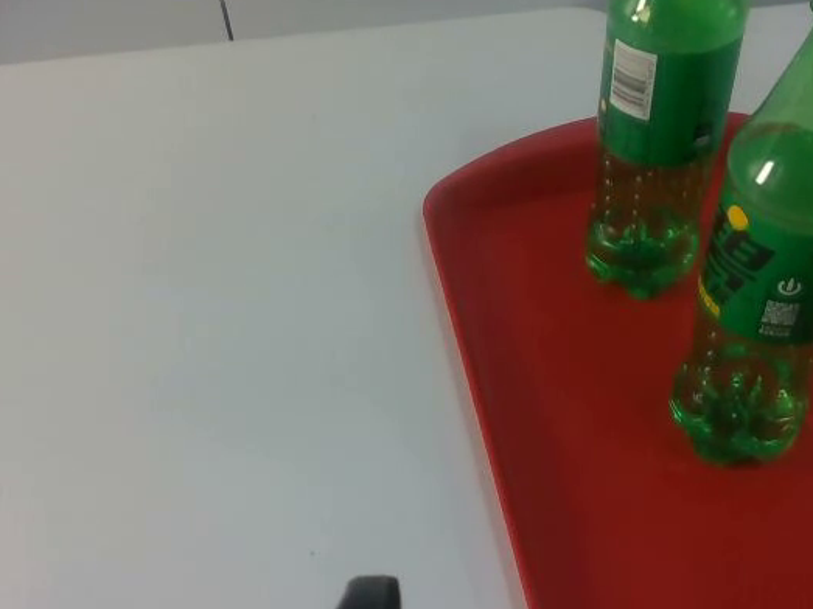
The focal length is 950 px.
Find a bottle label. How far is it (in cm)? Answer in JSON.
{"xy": [662, 101], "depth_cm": 43.4}
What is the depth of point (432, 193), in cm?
58.1
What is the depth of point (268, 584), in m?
0.435
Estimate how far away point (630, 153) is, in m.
0.464
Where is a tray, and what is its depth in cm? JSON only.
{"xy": [704, 598], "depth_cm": 42.0}
